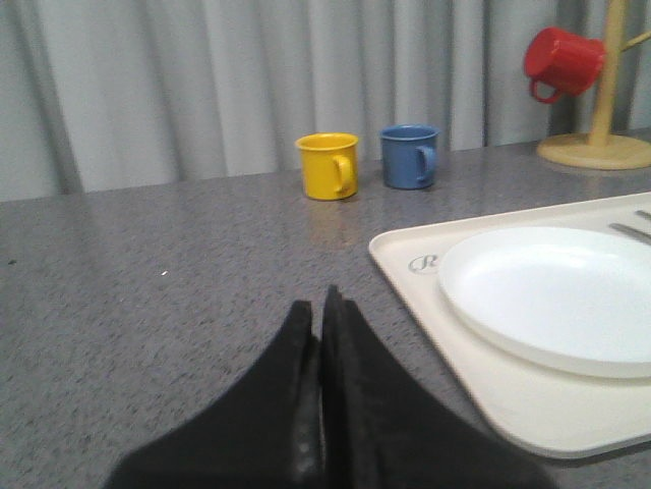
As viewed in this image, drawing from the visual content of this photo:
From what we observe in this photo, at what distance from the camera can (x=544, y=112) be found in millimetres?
783

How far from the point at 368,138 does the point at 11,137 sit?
483 millimetres

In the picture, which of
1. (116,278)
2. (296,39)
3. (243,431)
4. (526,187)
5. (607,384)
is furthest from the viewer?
(296,39)

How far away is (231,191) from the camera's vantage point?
2.188ft

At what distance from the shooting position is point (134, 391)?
0.314m

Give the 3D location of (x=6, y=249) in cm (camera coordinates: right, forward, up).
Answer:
(-33.8, 53.2, -2.9)

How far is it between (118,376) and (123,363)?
1.3 centimetres

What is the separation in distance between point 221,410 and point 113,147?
0.676 meters

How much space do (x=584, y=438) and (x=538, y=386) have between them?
4.0cm

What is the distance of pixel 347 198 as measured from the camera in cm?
61.2

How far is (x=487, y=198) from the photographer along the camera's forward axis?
58.4 cm

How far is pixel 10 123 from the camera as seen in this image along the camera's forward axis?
0.643m

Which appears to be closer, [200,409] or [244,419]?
[244,419]

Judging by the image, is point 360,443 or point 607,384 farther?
point 607,384

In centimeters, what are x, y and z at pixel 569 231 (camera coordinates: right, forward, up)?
(21.1, 43.7, -0.9)

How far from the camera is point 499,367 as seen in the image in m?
0.311

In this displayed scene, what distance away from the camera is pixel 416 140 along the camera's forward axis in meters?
0.597

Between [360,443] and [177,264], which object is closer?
[360,443]

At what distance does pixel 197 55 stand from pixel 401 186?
322 mm

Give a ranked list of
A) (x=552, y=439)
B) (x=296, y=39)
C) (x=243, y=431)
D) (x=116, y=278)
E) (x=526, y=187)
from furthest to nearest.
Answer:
(x=296, y=39) → (x=526, y=187) → (x=116, y=278) → (x=552, y=439) → (x=243, y=431)

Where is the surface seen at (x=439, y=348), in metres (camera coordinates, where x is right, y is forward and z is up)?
(0.072, 0.317, -0.080)

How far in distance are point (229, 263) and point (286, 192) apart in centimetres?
19.8

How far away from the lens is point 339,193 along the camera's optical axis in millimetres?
604
